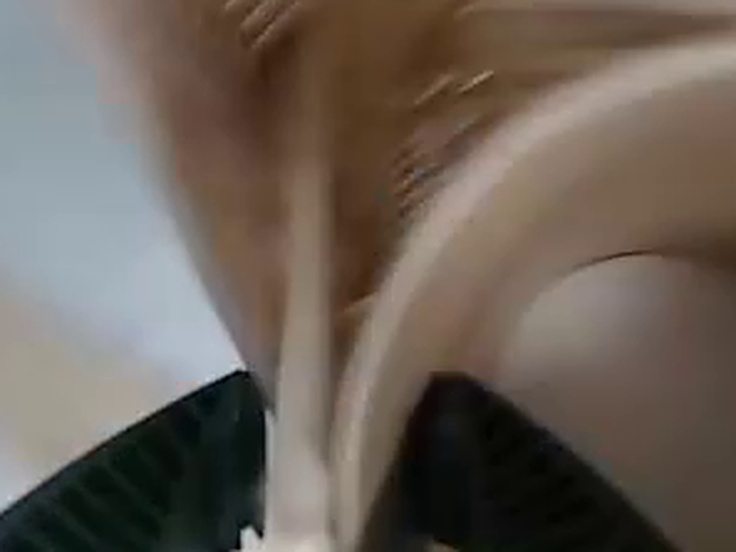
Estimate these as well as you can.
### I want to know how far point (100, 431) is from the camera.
261 millimetres.

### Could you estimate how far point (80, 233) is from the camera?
272 millimetres.

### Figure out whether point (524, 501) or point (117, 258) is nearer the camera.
Point (524, 501).

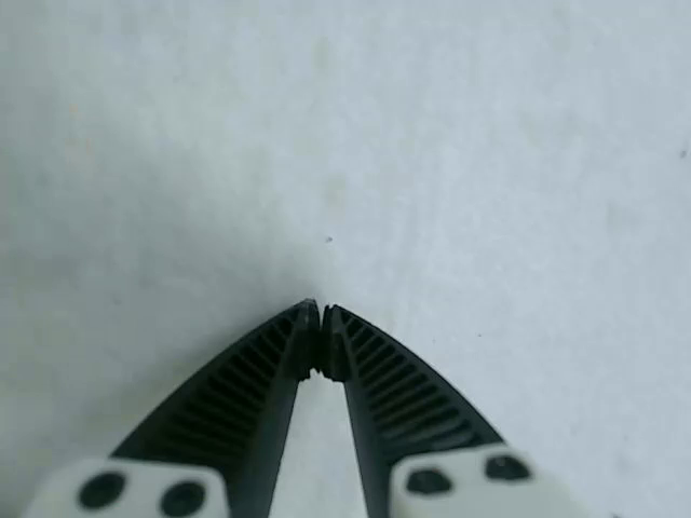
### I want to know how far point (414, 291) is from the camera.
162 millimetres.

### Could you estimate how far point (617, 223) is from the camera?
186 millimetres.

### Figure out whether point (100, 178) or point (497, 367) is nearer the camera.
Point (100, 178).

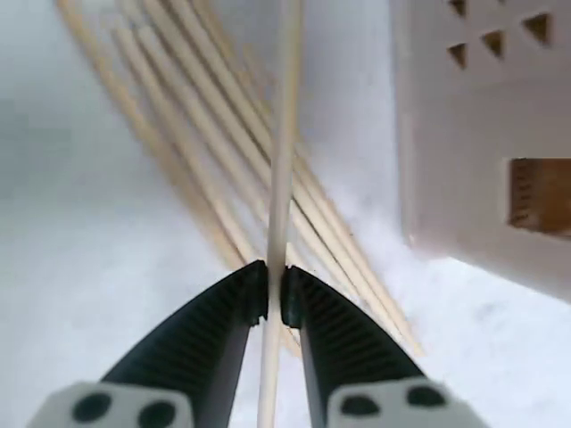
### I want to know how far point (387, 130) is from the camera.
179 millimetres.

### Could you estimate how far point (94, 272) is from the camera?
152 millimetres.

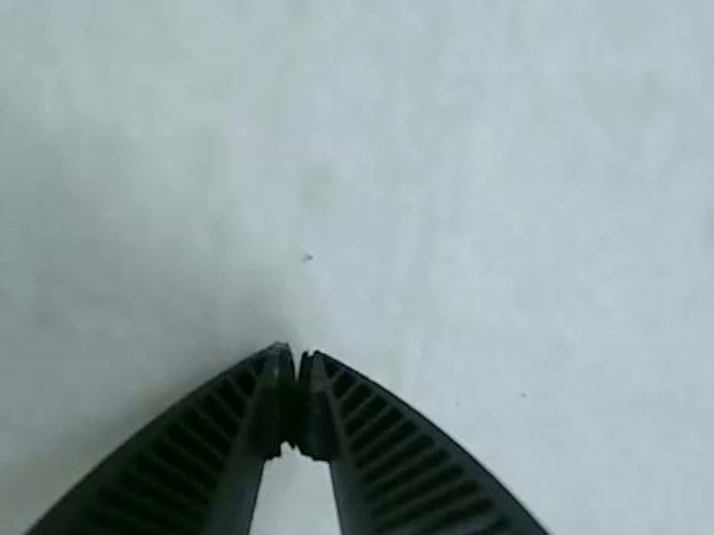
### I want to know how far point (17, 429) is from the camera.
130 millimetres.

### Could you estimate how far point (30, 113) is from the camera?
128 millimetres.

